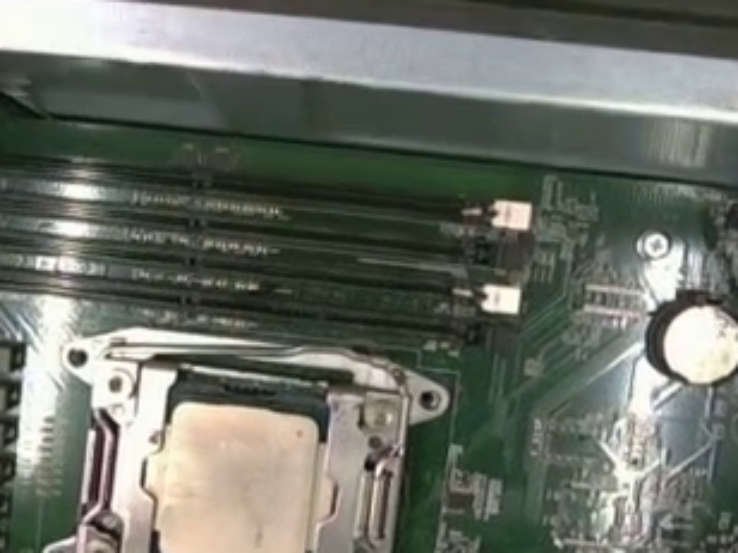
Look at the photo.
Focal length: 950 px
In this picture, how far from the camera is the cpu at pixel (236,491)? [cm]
24.6 cm
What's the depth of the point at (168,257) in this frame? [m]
0.250 m
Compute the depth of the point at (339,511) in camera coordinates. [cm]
24.8 cm
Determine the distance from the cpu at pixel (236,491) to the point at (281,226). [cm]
7.1 cm
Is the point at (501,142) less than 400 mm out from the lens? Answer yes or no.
yes
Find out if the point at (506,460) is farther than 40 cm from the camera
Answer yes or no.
no
